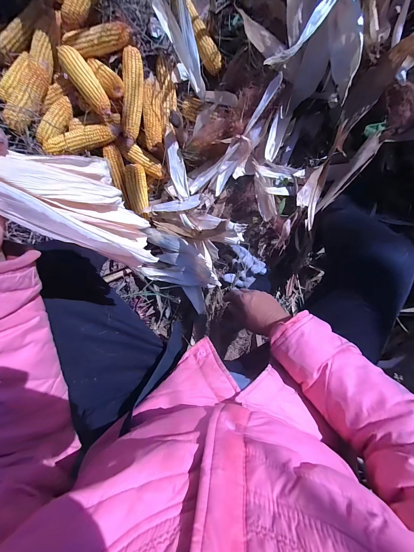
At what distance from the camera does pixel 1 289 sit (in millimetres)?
190

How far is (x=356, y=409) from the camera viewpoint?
11.59 inches

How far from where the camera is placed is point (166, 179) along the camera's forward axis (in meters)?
0.750

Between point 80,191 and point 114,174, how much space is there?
1.709 ft

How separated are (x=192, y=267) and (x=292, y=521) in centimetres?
62.3

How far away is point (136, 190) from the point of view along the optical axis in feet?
2.256

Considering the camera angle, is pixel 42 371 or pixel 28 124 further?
pixel 28 124

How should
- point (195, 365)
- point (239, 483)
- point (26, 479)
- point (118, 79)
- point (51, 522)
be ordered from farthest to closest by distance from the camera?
point (118, 79), point (195, 365), point (26, 479), point (239, 483), point (51, 522)

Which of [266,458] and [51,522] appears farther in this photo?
[266,458]

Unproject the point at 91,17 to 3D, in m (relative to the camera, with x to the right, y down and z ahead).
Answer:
(-0.270, -0.605, 0.583)

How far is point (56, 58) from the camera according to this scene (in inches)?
24.07

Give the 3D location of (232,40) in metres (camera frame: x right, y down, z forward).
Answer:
(0.068, -0.629, 0.665)

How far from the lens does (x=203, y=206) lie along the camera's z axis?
70.1 centimetres

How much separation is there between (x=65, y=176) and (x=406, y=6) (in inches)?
27.23

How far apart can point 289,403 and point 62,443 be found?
278 mm

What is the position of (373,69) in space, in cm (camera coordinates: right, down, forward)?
(35.2, -43.8, 52.7)

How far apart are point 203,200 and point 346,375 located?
1.782 ft

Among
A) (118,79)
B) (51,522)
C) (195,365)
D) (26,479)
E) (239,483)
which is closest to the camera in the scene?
(51,522)

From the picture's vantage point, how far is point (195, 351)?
379 millimetres

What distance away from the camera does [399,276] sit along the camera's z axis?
1.224 feet

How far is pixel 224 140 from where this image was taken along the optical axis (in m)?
0.642

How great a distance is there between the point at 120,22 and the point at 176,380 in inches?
31.30
